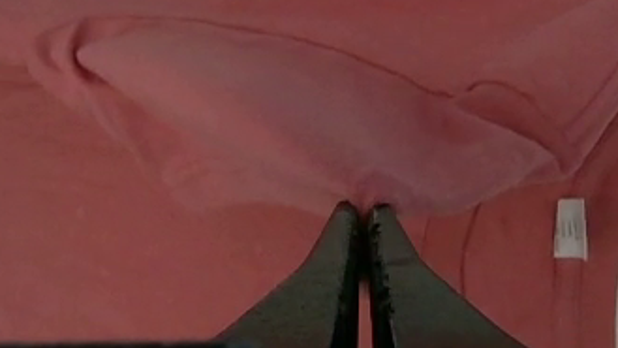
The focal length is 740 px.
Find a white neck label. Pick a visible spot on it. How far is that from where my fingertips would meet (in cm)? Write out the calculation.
Where the fingertips would meet: pixel (366, 200), depth ≈ 14.9 cm
White neck label: pixel (570, 228), depth ≈ 33.6 cm
Forward = object depth - fingertip depth = 33.6 - 14.9 = 18.7 cm
Right of the fingertips ≈ 9.1 cm
Down from the fingertips ≈ 3.5 cm
Straight-line distance = sqrt(forward^2 + right^2 + down^2) = sqrt(18.7^2 + 9.1^2 + 3.5^2) = 21.1 cm
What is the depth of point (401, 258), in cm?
11.1
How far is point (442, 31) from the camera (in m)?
0.332
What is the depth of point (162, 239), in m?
0.391
